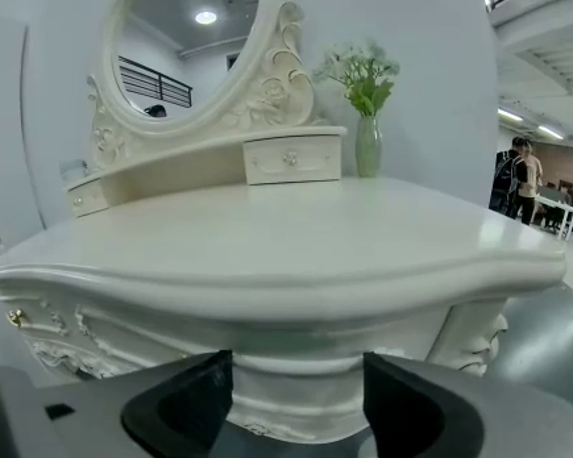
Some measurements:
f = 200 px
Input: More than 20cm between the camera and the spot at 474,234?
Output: No.
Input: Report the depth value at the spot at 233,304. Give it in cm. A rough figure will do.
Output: The spot at 233,304 sits about 7cm away.
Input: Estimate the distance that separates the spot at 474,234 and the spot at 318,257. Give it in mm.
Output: Straight line: 114mm.
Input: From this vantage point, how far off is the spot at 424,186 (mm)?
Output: Looks like 463mm.
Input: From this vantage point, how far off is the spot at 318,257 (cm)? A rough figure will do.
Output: Around 9cm.
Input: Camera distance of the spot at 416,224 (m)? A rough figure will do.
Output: Around 0.10m.
